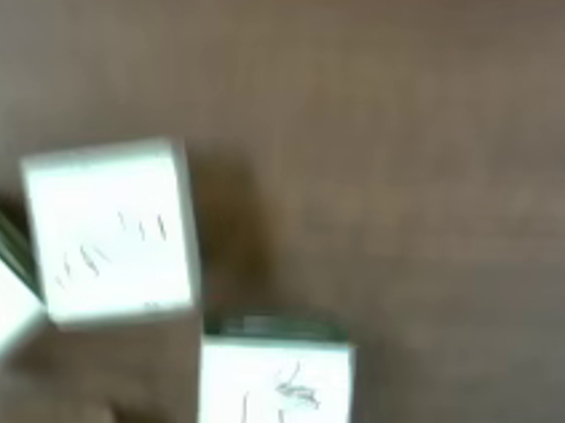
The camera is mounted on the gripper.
### Which one is closer up, the spot at pixel column 186, row 151 or the point at column 113, row 236?
point at column 113, row 236

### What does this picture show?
A blurry view of a brown surface with a few white, block-like objects on it, some with dark marks on their faces.

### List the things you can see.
Three white block-like pieces, two of them with dark markings, and a brown surface.

### What's the straight distance from the spot at pixel column 210, row 255 over to the spot at pixel column 186, row 151 (centimeters)? Just the number.
2.4

### Can you measure the spot at pixel column 386, row 188 to the point at column 113, row 236 (centimeters)? Just the number.
6.4

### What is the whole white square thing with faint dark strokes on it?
A white block or tile, possibly a game tile

